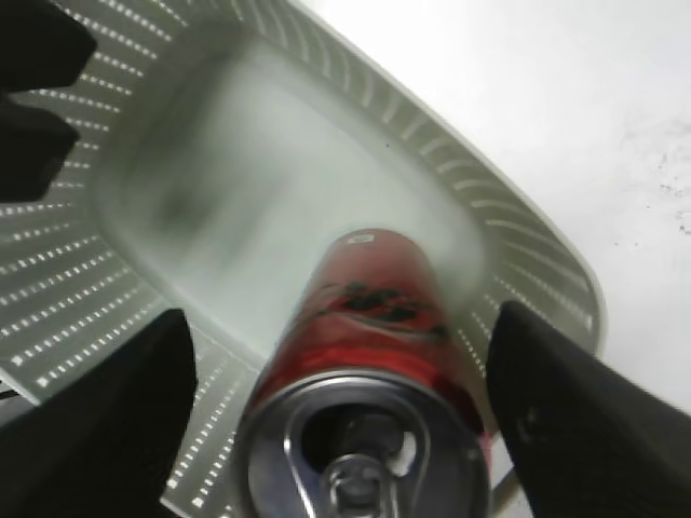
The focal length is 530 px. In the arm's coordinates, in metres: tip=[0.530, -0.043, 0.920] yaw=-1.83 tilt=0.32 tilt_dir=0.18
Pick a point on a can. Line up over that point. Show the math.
Can: pixel (361, 425)
Spot straight below the gripper: (342, 350)
Gap right in the picture ≈ 0.007 m
Gap up in the picture ≈ -0.005 m
Picture right, in the arm's axes = (cos(yaw), sin(yaw)) = (cos(-1.83), sin(-1.83)) = (-0.256, -0.967)
Picture up, in the arm's axes = (-sin(yaw), cos(yaw)) = (0.967, -0.256)
Move = gap right * picture right + gap up * picture up = 0.007 * (-0.256, -0.967) + (-0.005) * (0.967, -0.256) = (-0.007, -0.005) m
New position = tip + move = (0.530, -0.043) + (-0.007, -0.005) = (0.523, -0.048) m
Distance to move = sqrt((-0.007)^2 + (-0.005)^2) = 0.009 m
Lined up before moving (within 0.02 m)? 0.009 < 0.02, so yes
